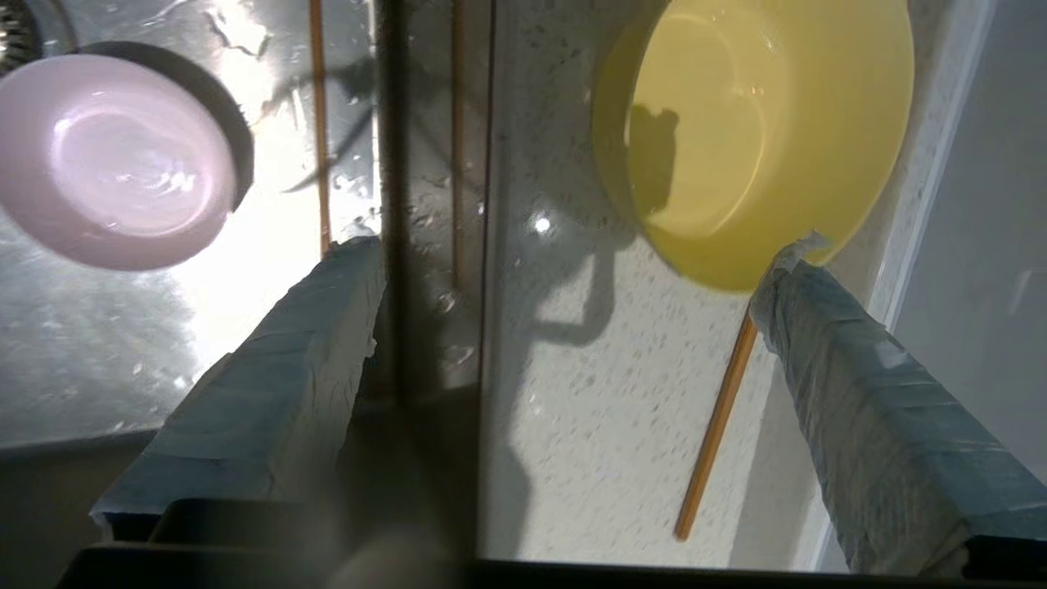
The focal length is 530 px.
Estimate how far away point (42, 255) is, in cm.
33.9
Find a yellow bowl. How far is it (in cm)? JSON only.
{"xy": [754, 91], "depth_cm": 21.9}
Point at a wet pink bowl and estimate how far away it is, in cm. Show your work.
Pixel: (118, 173)
Edge pixels: (117, 59), (117, 268)
Span in the image = 268 − 59 = 209 px
Actual span ≈ 12.7 cm
Depth = focal length × actual span ÷ span in the image = 530 × 12.7 ÷ 209 = 32.2 cm
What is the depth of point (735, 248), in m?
0.221
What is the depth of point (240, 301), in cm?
38.0
